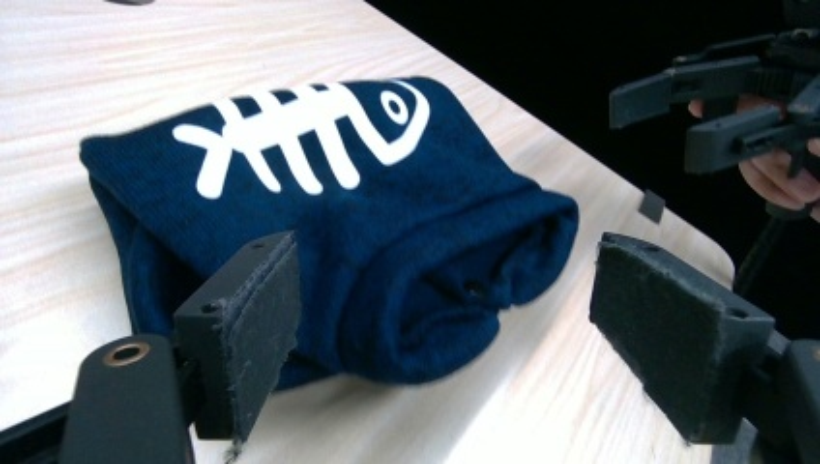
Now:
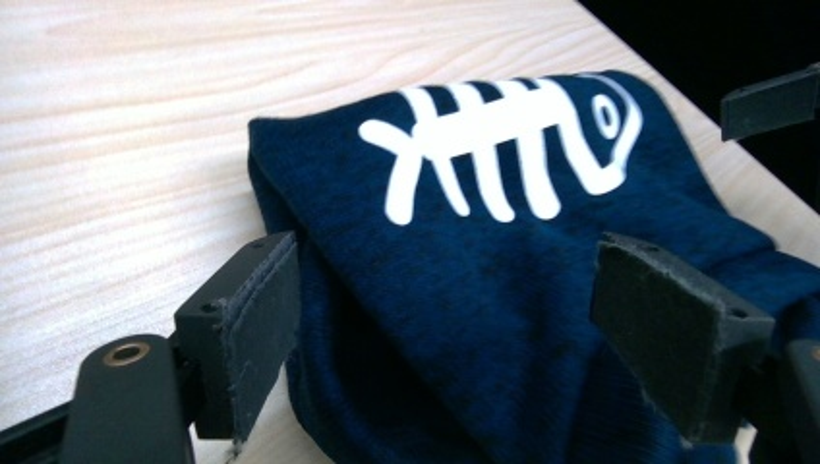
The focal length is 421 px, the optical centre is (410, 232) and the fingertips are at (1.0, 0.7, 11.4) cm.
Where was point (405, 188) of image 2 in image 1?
[216, 172]
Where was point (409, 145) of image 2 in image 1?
[220, 142]
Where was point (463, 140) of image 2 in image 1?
[268, 134]
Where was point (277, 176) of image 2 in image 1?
[100, 173]
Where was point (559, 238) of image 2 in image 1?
[362, 200]
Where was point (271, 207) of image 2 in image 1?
[108, 207]
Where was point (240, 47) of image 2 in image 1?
[85, 92]
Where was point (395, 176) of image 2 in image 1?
[206, 164]
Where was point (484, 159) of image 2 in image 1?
[290, 148]
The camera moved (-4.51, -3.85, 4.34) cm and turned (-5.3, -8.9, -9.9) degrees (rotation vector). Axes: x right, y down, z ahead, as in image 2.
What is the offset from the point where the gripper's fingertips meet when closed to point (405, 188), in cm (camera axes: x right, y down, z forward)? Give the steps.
Match in image 1: (216, 172)
Lens distortion: small
Without the rotation = (216, 172) rotated by (5.3, 8.9, 9.9) degrees = (303, 110)
Shift in x = 303 - 405 = -102 px
Pixels from centre = 303 - 410 = -107 px
Depth = (focal length * move right - pixels from centre * move ahead) / shift = (421 * (-4.51) - (-107) * 4.34) / (-102) = (-1898.71 - (-464.38)) / (-102) = -1434.33 / (-102) = 14.1 cm
Right of the camera = (x - centre x) * depth / focal length = (405 - 410) * 14.1 / 421 = -0.2 cm
Down from the camera = (y - centre y) * depth / focal length = (188 - 232) * 14.1 / 421 = -1.5 cm
Offset = (right, down, depth) - fingertips = (-0.2, -1.5, 14.1) - (1.0, 0.7, 11.4) = (-1.2, -2.2, 2.7) cm
Between the fingers? no
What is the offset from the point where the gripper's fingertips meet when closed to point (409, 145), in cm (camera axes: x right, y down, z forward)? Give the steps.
Match in image 1: (220, 142)
Lens distortion: small
Without the rotation = (220, 142) rotated by (5.3, 8.9, 9.9) degrees = (311, 81)
Shift in x = 311 - 409 = -98 px
Pixels from centre = 311 - 410 = -99 px
Depth = (focal length * move right - pixels from centre * move ahead) / shift = (421 * (-4.51) - (-99) * 4.34) / (-98) = (-1898.71 - (-429.66)) / (-98) = -1469.05 / (-98) = 15.0 cm
Right of the camera = (x - centre x) * depth / focal length = (409 - 410) * 15.0 / 421 = 0.0 cm
Down from the camera = (y - centre y) * depth / focal length = (145 - 232) * 15.0 / 421 = -3.1 cm
Offset = (right, down, depth) - fingertips = (0.0, -3.1, 15.0) - (1.0, 0.7, 11.4) = (-1.0, -3.8, 3.6) cm
Between the fingers? no
